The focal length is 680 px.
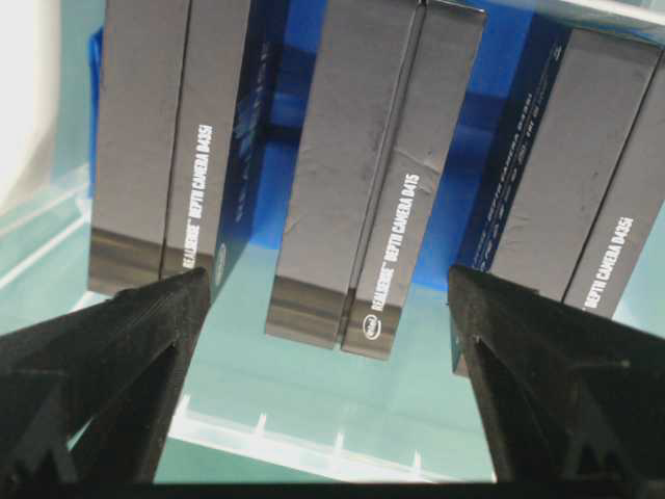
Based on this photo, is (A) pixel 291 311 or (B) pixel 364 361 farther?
(B) pixel 364 361

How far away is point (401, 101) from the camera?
24.1 centimetres

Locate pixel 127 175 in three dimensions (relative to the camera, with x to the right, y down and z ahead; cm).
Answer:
(-8.0, -3.4, 26.8)

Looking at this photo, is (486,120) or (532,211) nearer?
(532,211)

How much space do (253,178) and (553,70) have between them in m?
0.15

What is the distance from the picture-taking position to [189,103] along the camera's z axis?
0.829 ft

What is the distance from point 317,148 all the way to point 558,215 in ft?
0.30

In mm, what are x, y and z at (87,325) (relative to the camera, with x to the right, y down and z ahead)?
(-39, 11, 111)

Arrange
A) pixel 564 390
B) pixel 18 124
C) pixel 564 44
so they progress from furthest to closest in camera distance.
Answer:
pixel 18 124
pixel 564 44
pixel 564 390

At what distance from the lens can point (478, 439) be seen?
29.1 centimetres

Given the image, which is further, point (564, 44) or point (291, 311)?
point (291, 311)

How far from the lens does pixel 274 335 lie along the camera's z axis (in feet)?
0.94

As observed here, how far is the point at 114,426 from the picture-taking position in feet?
0.40

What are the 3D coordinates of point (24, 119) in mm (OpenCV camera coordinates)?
(-126, -59, 281)

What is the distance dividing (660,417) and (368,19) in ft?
0.60

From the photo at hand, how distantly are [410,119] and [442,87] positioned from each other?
1.5cm

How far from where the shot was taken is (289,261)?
273 millimetres

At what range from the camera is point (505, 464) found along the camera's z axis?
0.403 feet

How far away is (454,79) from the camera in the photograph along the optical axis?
23.6 cm

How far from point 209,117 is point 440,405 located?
16.1 centimetres

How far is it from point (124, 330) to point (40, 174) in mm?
221

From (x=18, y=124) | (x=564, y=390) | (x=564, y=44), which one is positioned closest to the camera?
(x=564, y=390)

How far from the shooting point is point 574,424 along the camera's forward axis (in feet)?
0.31
